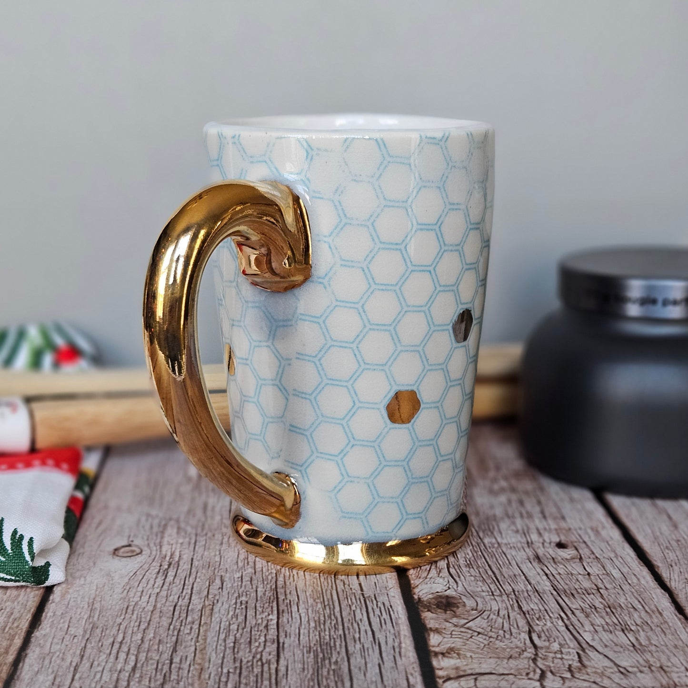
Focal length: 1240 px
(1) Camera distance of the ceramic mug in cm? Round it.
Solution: 35 cm.
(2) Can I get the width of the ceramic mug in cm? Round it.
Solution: 9 cm.
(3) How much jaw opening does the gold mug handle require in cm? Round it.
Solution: 4 cm.
